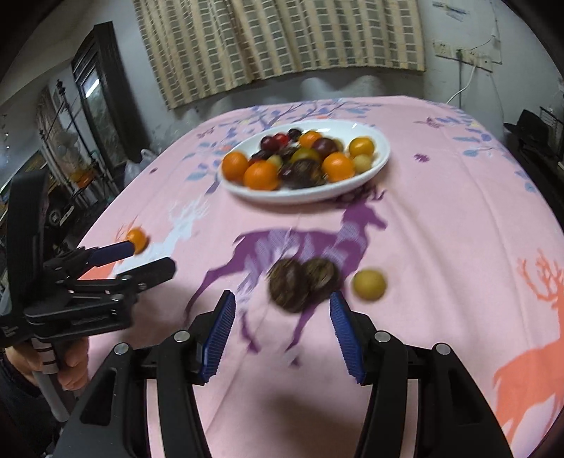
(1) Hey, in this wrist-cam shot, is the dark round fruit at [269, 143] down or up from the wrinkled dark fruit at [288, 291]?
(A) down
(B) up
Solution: B
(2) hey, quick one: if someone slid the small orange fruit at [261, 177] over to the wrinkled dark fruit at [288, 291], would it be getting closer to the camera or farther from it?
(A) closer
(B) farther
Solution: A
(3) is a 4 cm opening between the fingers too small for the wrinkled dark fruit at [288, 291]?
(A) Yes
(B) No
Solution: B
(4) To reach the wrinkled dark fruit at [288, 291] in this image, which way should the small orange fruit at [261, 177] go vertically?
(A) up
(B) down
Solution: B
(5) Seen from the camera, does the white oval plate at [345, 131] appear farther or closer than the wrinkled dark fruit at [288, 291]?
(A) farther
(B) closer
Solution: A
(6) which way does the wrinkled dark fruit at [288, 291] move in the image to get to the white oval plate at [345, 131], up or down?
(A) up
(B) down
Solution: A
